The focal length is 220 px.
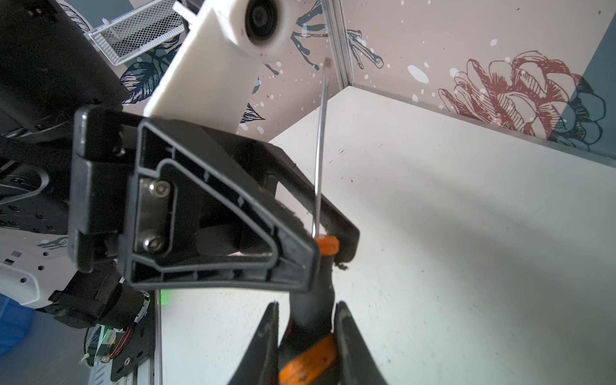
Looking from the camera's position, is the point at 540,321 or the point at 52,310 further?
the point at 52,310

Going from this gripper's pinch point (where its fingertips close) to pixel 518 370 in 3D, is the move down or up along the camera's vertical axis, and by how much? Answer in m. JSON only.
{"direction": "down", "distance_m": 0.123}

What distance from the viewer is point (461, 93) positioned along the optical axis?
0.477 meters

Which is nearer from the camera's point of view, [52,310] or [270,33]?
[270,33]

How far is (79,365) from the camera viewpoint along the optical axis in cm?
39.7

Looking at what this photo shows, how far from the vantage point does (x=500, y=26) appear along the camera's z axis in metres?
0.365

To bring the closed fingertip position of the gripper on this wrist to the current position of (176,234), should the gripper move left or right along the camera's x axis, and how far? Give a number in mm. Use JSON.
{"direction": "left", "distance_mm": 53}

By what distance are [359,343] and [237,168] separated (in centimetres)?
6.8

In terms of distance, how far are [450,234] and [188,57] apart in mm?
371

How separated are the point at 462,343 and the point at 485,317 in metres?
0.040

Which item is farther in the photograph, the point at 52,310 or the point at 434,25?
the point at 434,25

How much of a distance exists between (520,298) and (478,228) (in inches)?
3.58

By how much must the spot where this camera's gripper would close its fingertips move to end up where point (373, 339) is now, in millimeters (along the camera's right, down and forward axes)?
(86, 130, 181)

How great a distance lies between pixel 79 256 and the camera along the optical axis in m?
0.087

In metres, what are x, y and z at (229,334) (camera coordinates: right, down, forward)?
(-0.123, 0.215, 0.343)

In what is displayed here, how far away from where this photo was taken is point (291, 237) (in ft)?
0.223

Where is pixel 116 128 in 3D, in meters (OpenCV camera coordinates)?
(-0.078, -0.023, 0.089)

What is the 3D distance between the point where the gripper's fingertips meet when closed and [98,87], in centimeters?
16.7

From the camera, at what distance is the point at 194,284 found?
8.0 centimetres

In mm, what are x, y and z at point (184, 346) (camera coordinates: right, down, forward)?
(-202, 243, 355)

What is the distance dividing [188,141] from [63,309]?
0.427 m

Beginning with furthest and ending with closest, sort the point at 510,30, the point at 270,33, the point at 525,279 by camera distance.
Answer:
the point at 510,30 → the point at 525,279 → the point at 270,33

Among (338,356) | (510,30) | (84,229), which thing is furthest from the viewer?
(510,30)

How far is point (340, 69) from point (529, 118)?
52.1 cm

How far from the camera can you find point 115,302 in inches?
14.76

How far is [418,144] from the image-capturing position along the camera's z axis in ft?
1.494

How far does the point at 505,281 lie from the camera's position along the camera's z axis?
26.8cm
